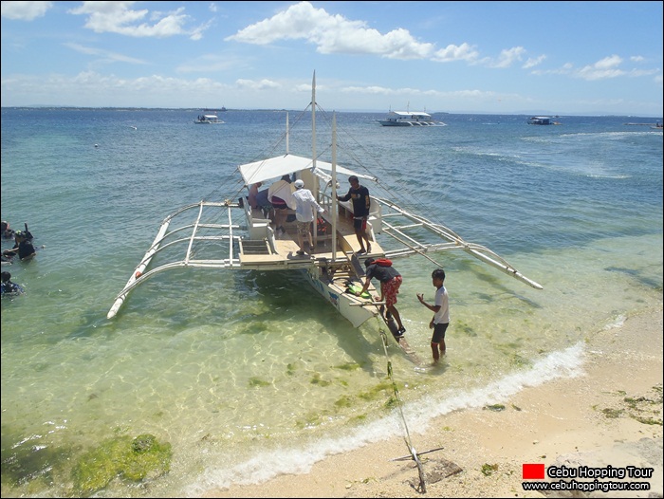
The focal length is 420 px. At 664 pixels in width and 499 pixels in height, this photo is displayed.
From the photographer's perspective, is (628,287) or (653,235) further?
(653,235)

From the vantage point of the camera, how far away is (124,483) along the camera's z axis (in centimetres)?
657

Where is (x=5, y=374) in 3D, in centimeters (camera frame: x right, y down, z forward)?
(-720, 275, 927)

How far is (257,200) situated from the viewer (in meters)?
14.8

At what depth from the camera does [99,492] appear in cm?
643

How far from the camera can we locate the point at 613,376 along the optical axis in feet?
29.7

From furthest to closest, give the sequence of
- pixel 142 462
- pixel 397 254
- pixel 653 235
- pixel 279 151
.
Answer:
pixel 279 151, pixel 653 235, pixel 397 254, pixel 142 462

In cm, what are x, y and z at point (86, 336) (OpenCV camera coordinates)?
(-628, 222, 1078)

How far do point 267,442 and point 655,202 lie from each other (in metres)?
30.1

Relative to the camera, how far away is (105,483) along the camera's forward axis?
21.6 ft

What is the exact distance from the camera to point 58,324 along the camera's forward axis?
11.3 meters

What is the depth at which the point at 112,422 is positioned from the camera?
786 centimetres

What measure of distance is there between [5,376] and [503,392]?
1065cm

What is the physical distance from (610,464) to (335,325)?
6.53m

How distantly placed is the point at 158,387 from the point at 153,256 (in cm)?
662

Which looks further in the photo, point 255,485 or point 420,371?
point 420,371

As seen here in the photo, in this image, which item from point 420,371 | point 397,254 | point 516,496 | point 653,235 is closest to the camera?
point 516,496

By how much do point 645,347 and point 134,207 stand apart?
23.7 metres

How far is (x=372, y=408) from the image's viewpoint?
319 inches

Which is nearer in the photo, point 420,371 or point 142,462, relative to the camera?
point 142,462

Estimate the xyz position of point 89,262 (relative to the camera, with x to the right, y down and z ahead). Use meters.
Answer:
(-8.98, 0.47, 15.60)

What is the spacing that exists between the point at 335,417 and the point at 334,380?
45.2 inches

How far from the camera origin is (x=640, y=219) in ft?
75.0
